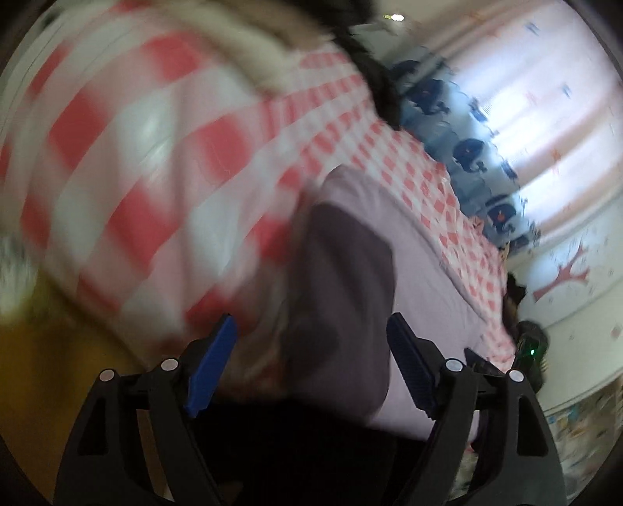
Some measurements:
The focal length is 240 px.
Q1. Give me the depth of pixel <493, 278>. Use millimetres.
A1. Pixel <493, 278> sits about 1065 millimetres away.

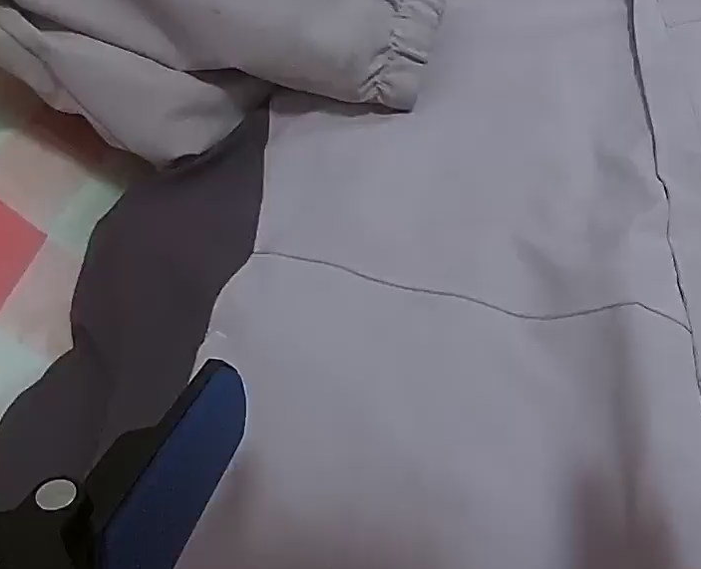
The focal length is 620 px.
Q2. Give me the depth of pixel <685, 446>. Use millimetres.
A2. Pixel <685, 446> sits about 167 millimetres away.

